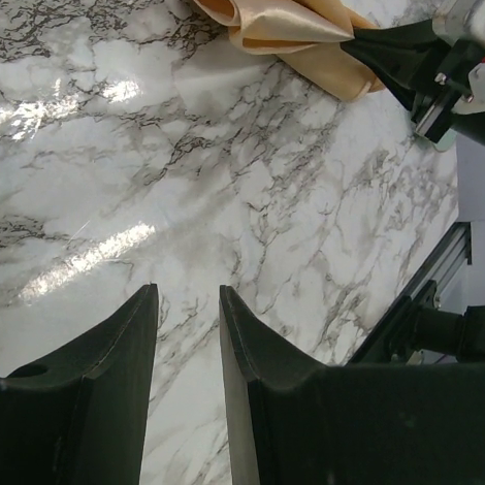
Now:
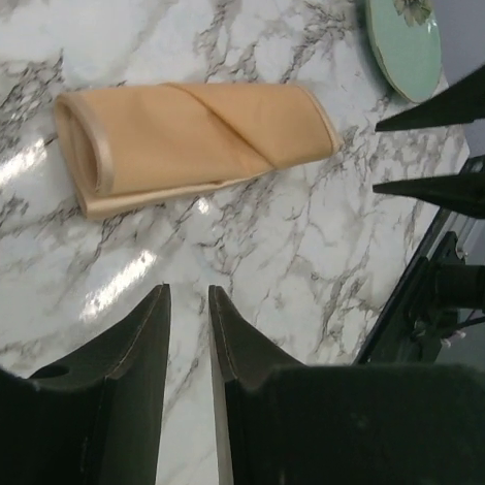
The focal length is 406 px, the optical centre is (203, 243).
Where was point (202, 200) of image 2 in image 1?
[260, 163]
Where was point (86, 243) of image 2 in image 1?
[156, 157]
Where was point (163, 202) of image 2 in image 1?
[229, 149]
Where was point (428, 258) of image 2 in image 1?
[411, 298]
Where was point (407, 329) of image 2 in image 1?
[385, 358]
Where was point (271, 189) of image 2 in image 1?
[315, 178]
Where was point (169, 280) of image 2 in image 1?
[216, 228]
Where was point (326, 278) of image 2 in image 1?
[336, 282]
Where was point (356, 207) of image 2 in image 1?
[372, 226]
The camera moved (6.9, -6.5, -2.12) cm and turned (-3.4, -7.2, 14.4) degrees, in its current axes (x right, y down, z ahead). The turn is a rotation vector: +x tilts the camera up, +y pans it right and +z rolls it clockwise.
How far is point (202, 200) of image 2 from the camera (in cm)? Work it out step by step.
Match in image 1: (260, 163)
Lens distortion: small
With the camera's turn undone = (260, 163) rotated by (3.4, 7.2, -14.4) degrees = (288, 117)
Shift in x = 288 - 202 = 86 px
Pixels from centre = 288 - 203 = 85 px
Depth = (focal length × move right - pixels from centre × move ahead) / shift = (406 × 6.9 - 85 × (-2.12)) / 86 = (2801.4 - (-180.2)) / 86 = 2981.6 / 86 = 34.7 cm
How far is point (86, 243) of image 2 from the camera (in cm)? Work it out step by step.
Match in image 1: (156, 157)
Lens distortion: small
With the camera's turn undone = (156, 157) rotated by (3.4, 7.2, -14.4) degrees = (183, 141)
Shift in y = 141 - 243 = -102 px
Pixels from centre = 141 - 243 = -102 px
Depth = (focal length × move down - pixels from centre × move ahead) / shift = (406 × (-6.5) - (-102) × (-2.12)) / (-102) = (-2639 - 216.24) / (-102) = -2855.24 / (-102) = 28.0 cm
